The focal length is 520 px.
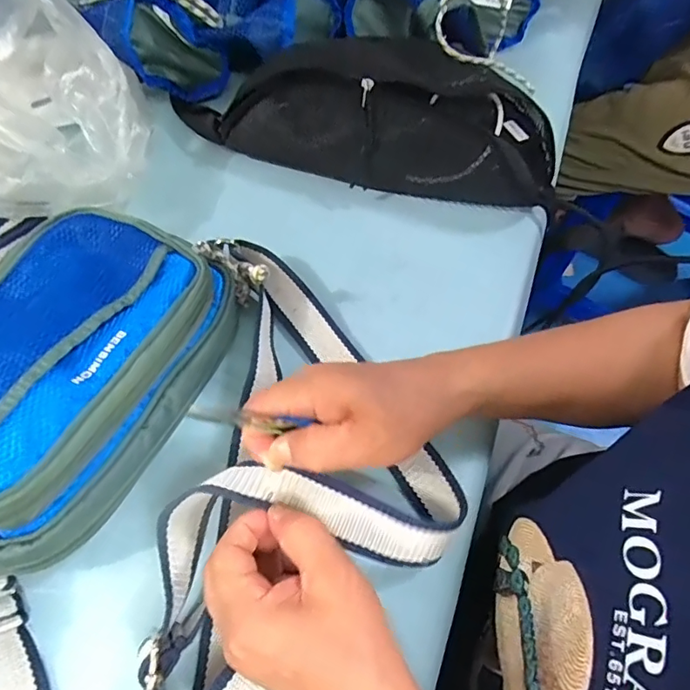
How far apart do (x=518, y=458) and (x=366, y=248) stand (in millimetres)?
274

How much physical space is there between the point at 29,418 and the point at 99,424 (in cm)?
3.4

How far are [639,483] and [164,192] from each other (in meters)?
0.41

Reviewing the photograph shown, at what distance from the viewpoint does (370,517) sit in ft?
0.92

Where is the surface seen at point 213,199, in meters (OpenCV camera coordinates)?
(-0.113, -0.125, 0.446)

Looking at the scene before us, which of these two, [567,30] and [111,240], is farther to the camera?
[567,30]

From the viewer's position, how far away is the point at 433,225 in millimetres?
438

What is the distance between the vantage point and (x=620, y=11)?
2.500ft

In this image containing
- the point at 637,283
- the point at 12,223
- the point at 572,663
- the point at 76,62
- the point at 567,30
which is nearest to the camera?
the point at 572,663

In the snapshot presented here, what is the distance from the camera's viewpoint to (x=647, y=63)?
31.88 inches

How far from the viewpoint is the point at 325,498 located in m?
0.28

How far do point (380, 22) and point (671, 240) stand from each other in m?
0.78

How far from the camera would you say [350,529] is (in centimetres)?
28.0

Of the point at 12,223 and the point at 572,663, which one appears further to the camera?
the point at 12,223

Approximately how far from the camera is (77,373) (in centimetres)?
28.3

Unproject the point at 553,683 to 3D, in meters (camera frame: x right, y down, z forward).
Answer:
(0.093, 0.150, 0.230)

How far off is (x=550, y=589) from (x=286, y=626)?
0.13 meters

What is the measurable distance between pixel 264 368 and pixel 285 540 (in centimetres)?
12.8

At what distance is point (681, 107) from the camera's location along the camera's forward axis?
0.65 m

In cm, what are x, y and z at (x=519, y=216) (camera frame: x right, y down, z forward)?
(14.7, -10.8, 43.6)

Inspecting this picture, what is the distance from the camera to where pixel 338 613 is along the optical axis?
0.748 ft

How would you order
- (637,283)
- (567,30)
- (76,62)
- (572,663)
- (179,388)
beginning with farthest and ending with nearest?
(637,283) > (567,30) > (76,62) > (179,388) > (572,663)

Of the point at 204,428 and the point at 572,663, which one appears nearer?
the point at 572,663
